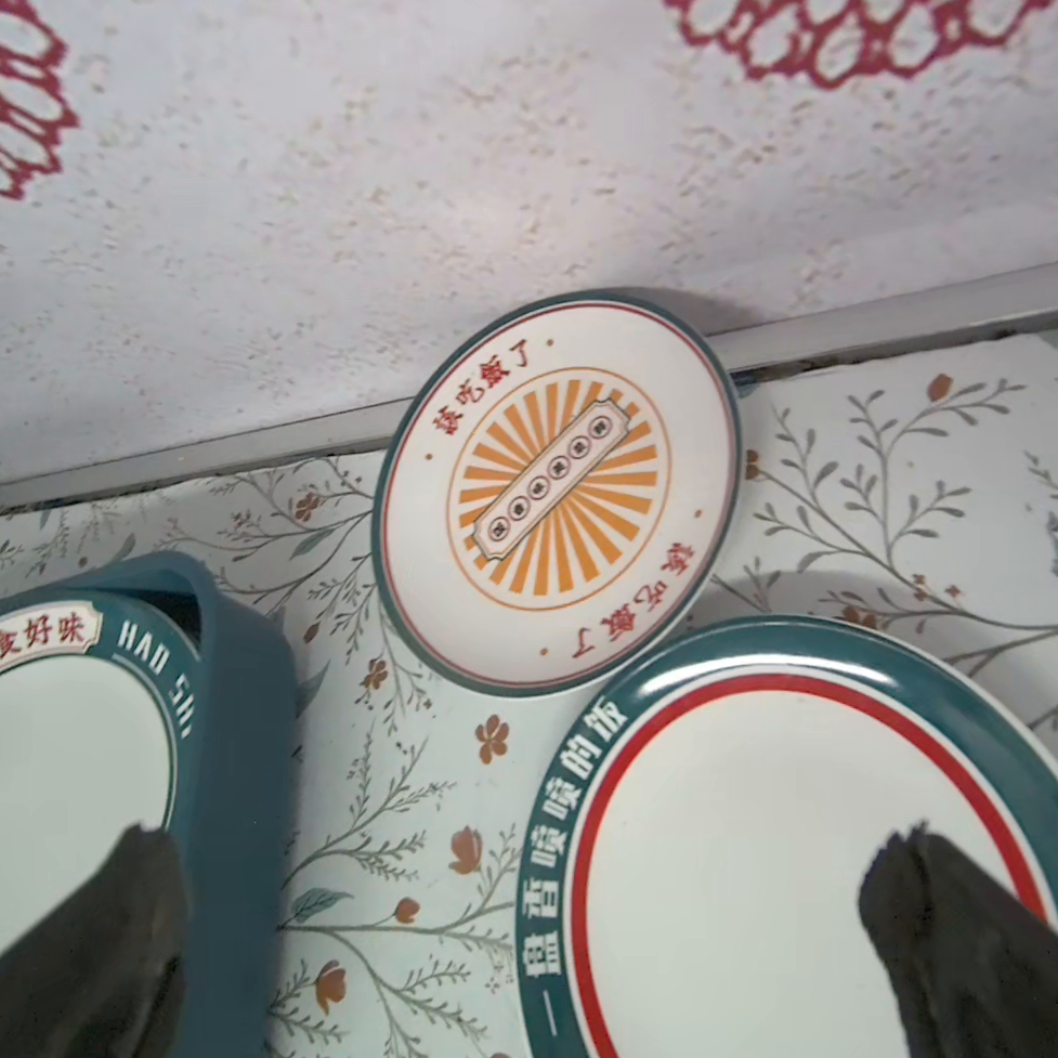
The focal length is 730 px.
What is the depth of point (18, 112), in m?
0.288
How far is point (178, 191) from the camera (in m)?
0.318
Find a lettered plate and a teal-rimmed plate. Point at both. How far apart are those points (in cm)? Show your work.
Lettered plate: pixel (564, 459), depth ≈ 33.5 cm
Teal-rimmed plate: pixel (15, 753), depth ≈ 32.7 cm
Difference across the image ≈ 27.7 cm
Depth difference = 33.5 - 32.7 = 0.8 cm
Total distance = √(difference across the image² + depth difference²) = √(27.7² + 0.8²) = 27.7 cm
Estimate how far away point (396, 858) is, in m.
0.298
